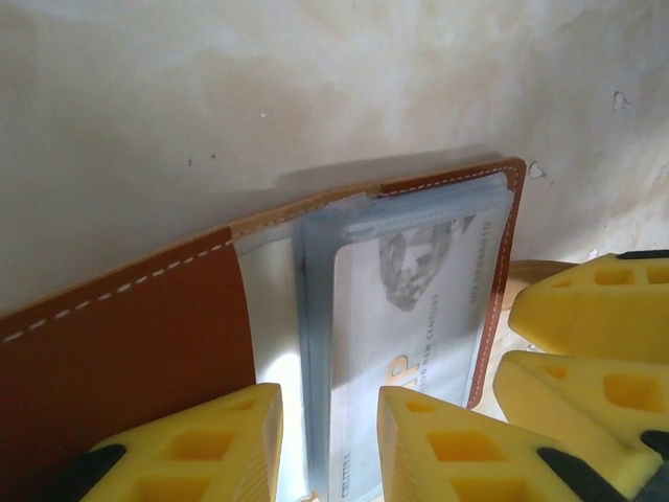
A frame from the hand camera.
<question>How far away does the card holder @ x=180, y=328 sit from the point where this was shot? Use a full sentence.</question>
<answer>In camera coordinates, the card holder @ x=180, y=328 has a depth of 0.079 metres.</answer>
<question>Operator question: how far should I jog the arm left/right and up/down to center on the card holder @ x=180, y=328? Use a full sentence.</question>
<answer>Getting the TCP in line with the card holder @ x=180, y=328 takes 0.029 metres left and 0.024 metres up.</answer>
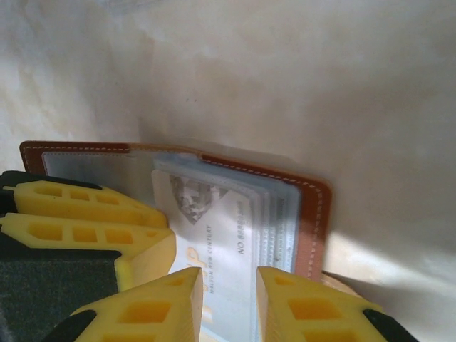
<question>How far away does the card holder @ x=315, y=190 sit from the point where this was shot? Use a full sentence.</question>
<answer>In camera coordinates, the card holder has a depth of 0.102 metres.</answer>
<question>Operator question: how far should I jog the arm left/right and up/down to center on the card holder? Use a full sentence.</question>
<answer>Getting the TCP in line with the card holder takes 0.031 metres right and 0.023 metres up.</answer>
